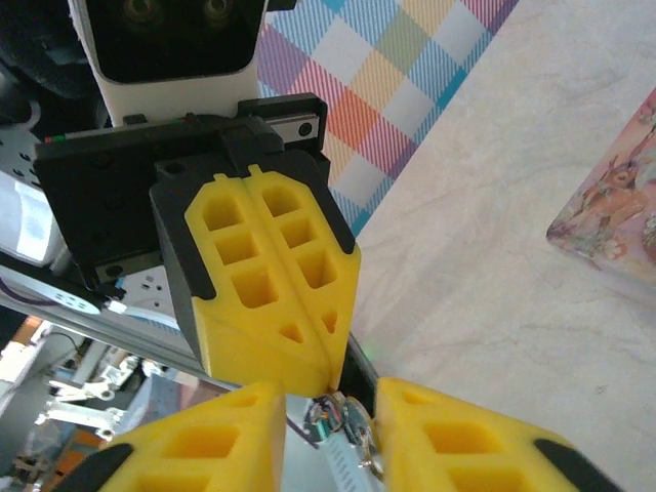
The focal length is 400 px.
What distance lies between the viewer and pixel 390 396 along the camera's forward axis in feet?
0.26

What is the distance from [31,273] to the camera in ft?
1.31

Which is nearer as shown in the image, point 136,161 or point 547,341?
point 136,161

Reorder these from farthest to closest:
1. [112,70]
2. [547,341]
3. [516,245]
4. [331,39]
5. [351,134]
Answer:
[351,134], [331,39], [516,245], [547,341], [112,70]

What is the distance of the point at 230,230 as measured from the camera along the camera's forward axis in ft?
0.35

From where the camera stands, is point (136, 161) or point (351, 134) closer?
point (136, 161)

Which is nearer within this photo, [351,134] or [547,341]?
[547,341]

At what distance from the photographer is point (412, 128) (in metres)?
0.83

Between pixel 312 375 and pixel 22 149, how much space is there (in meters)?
0.20

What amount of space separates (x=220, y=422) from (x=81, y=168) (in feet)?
0.28

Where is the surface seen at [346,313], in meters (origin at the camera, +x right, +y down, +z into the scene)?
(0.006, 0.018, 0.108)

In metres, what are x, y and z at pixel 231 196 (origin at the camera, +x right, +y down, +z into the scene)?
(-0.026, -0.015, 0.114)

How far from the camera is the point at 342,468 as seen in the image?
1.688 feet

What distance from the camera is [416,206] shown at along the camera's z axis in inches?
26.52

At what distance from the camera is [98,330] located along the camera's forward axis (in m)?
0.66

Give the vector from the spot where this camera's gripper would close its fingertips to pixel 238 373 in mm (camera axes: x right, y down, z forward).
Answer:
(-24, -1, 15)

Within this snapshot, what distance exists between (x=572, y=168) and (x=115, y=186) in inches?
18.90

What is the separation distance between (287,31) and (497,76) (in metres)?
0.37

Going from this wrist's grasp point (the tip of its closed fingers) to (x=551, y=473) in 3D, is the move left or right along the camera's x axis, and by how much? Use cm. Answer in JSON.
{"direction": "right", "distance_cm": 3.0}

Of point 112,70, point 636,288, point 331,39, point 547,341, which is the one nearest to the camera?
point 112,70

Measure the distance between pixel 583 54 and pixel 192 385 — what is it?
930 mm

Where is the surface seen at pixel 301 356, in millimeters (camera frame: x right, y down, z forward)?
(-5, 27, 98)

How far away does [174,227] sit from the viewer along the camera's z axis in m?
0.10

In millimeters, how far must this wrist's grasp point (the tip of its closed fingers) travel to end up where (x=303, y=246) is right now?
41

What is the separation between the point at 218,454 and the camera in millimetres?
73

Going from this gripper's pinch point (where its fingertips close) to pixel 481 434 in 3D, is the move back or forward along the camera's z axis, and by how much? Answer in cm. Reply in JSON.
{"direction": "back", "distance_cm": 2.3}

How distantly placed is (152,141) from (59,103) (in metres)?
0.12
